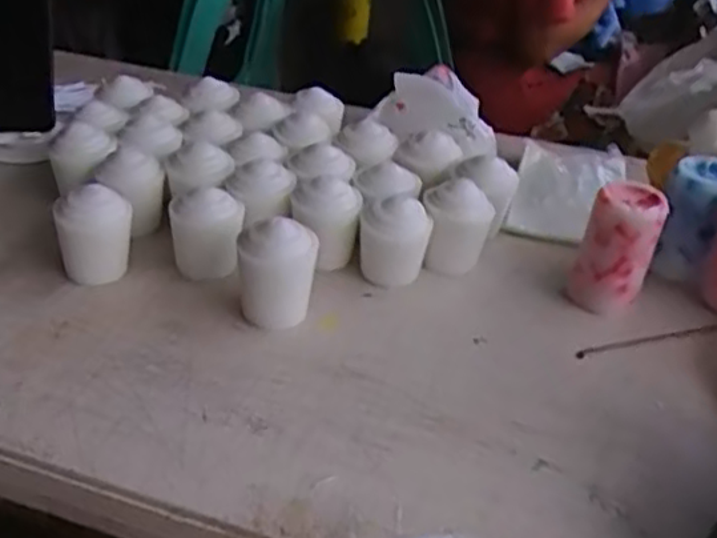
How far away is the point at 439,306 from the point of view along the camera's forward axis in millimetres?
626

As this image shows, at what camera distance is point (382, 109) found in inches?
31.04

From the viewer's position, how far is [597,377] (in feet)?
1.86

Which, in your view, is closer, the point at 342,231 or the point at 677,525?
the point at 677,525

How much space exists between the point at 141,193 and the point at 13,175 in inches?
7.88

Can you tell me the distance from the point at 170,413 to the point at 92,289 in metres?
0.15

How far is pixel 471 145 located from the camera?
75.7 centimetres

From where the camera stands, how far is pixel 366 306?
621 millimetres

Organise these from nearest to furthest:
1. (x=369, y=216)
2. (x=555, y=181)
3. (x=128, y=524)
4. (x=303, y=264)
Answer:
(x=128, y=524), (x=303, y=264), (x=369, y=216), (x=555, y=181)

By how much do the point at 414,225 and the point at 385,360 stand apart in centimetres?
11.8

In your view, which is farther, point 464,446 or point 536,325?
point 536,325

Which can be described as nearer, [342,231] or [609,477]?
[609,477]

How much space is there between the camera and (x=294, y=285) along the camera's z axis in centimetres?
57.3

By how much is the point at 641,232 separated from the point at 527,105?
0.95 metres

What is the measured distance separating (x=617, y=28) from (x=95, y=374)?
1.27 meters

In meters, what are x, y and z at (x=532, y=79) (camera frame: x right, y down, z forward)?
(0.315, -0.344, 1.453)

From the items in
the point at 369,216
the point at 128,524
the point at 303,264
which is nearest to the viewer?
the point at 128,524

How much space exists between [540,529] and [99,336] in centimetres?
32.3

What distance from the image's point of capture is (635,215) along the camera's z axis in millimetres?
589

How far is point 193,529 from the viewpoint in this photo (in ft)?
1.46

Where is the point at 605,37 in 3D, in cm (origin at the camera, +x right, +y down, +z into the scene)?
(44.3, -41.4, 144.3)

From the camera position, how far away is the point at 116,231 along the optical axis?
599 mm

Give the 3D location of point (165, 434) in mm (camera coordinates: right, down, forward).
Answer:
(-119, 102, 484)
